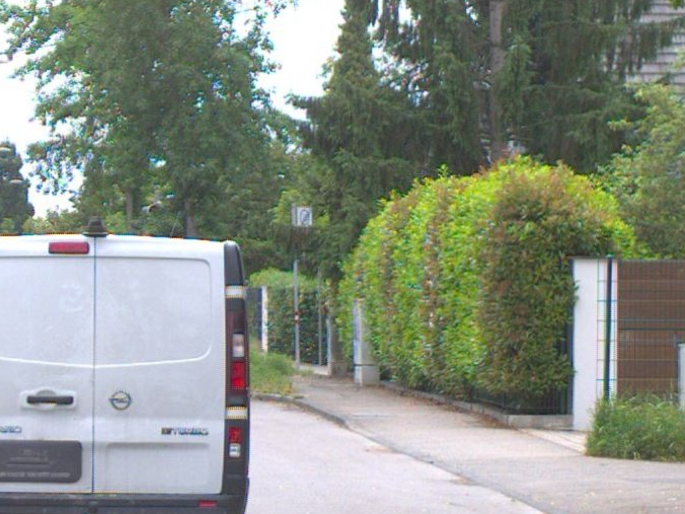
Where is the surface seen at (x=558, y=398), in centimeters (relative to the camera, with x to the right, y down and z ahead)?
(261, 171, 4230)

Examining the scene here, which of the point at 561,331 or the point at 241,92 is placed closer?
the point at 561,331

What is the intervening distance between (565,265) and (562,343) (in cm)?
94

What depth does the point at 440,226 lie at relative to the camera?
5234 centimetres

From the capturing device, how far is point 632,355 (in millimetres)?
42283

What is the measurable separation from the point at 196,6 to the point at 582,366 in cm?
1782

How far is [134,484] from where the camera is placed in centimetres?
1944

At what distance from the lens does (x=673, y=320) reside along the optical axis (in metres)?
42.3

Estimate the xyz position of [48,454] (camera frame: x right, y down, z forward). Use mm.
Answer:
(-1642, 1096, 19330)

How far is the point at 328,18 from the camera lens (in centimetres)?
5960

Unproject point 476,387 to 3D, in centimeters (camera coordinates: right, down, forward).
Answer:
(181, 177, 4728)

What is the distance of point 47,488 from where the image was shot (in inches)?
765

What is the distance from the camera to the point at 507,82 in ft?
209

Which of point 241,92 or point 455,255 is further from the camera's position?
point 241,92

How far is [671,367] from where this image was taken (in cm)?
4232

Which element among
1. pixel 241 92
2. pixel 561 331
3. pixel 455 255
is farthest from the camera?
pixel 241 92

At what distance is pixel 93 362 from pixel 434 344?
32.6m

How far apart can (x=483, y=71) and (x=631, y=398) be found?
20.5 metres

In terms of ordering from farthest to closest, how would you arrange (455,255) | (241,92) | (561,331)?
(241,92) > (455,255) > (561,331)

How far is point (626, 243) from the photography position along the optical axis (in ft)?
139

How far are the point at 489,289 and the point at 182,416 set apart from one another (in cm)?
2652

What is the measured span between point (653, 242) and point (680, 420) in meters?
8.80
